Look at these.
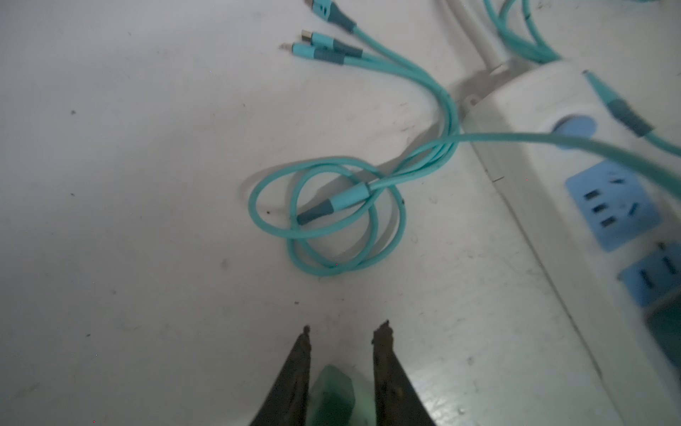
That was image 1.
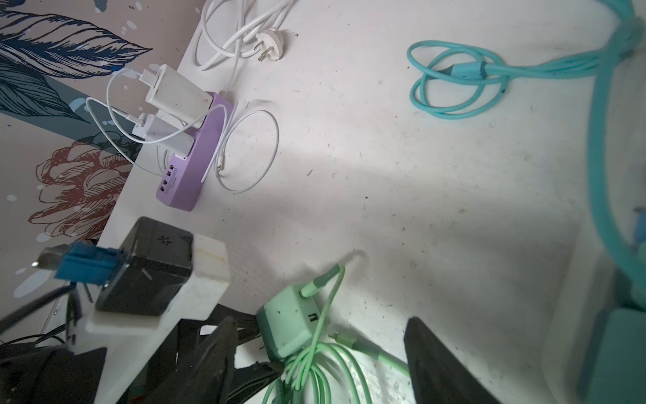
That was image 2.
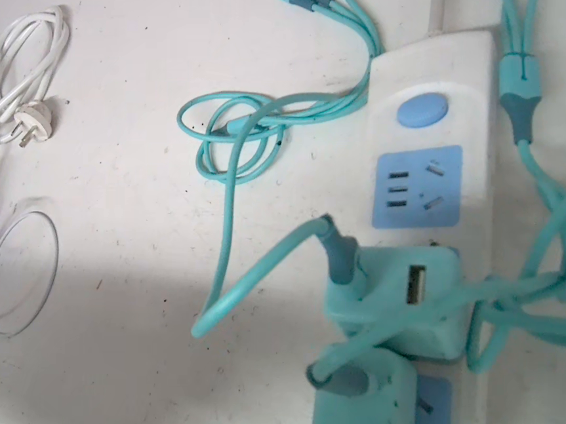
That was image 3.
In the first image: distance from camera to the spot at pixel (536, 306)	12.8 cm.
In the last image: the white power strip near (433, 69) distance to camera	21.9 cm.
